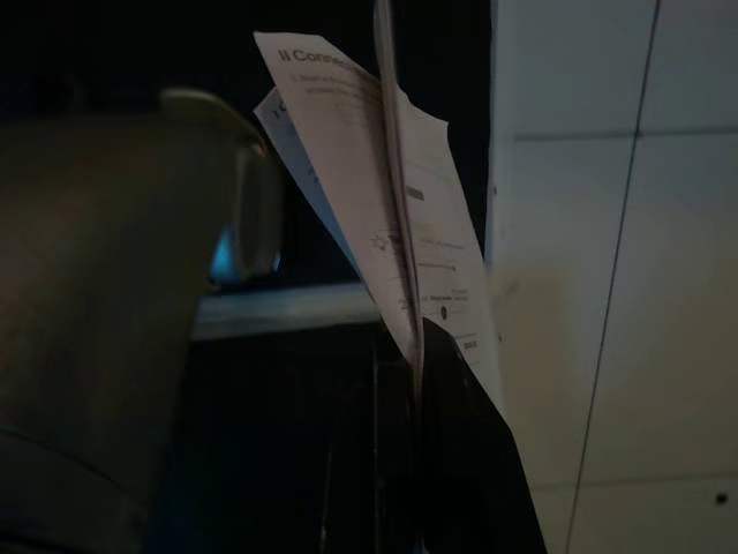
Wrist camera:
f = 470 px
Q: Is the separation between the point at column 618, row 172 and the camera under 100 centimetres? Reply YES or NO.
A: YES
